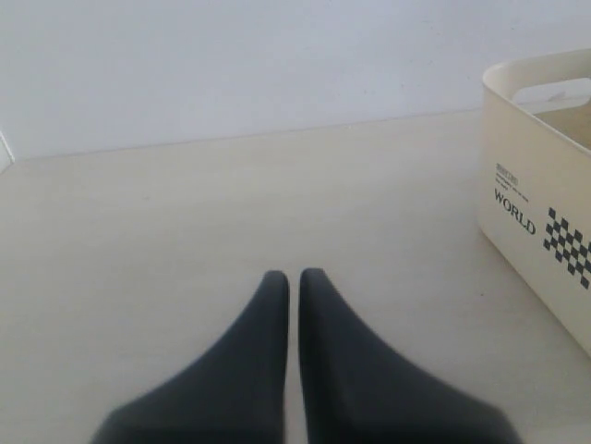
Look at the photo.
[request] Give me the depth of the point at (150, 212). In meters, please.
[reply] It's 0.542 m away.
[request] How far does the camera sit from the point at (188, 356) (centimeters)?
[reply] Depth: 34.7 cm.
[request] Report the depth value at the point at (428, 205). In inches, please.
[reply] Estimated at 19.0 in.
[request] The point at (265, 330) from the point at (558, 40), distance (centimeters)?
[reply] Around 69.4 cm, point to point.
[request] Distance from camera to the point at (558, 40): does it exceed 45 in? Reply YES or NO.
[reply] NO
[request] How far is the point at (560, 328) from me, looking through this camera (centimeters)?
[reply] The point at (560, 328) sits about 32.9 cm away.
